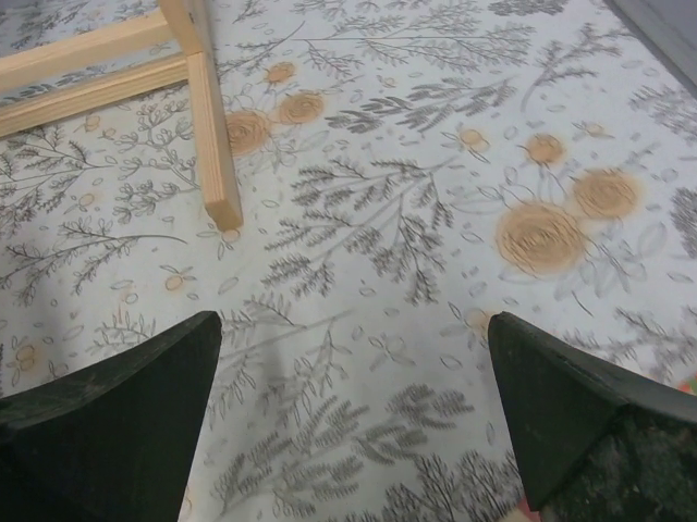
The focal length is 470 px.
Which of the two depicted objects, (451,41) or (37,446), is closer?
(37,446)

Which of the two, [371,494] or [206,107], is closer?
[371,494]

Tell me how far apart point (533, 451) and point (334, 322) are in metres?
0.113

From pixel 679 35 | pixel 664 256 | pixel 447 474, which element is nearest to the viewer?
pixel 447 474

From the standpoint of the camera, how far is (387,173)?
0.825 ft

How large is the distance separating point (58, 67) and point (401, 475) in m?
0.297

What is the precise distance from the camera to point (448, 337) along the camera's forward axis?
200 millimetres

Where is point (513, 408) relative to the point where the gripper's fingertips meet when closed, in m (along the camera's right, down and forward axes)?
(0.043, 0.020, -0.023)

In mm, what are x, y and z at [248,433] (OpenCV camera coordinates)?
(-41, 71, 193)

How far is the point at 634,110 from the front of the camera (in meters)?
0.248

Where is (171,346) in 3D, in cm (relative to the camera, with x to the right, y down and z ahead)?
(-4.2, 2.0, 11.3)

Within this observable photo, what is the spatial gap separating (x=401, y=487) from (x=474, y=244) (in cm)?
11.1

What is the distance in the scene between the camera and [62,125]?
315 mm

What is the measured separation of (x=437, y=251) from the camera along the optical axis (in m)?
0.222

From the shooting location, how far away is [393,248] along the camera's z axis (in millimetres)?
227

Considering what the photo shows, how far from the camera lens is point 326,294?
0.722ft

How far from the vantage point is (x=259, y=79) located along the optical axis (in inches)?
12.11

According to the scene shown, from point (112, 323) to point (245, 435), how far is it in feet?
0.301

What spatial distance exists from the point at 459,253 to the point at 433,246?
0.040ft

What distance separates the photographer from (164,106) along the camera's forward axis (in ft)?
1.015

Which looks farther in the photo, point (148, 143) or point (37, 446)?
point (148, 143)

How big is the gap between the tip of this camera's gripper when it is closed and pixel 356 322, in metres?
0.062

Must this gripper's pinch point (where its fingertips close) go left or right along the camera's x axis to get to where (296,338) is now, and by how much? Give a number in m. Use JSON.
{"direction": "left", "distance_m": 0.025}

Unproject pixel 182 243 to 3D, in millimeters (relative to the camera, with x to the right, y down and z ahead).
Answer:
(-87, -9, 249)

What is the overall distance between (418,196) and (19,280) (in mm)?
217

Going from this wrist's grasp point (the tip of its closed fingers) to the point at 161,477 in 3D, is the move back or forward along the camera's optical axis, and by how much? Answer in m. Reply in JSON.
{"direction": "back", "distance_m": 0.042}

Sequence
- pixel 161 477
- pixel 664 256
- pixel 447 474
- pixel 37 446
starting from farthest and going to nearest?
pixel 664 256
pixel 447 474
pixel 161 477
pixel 37 446
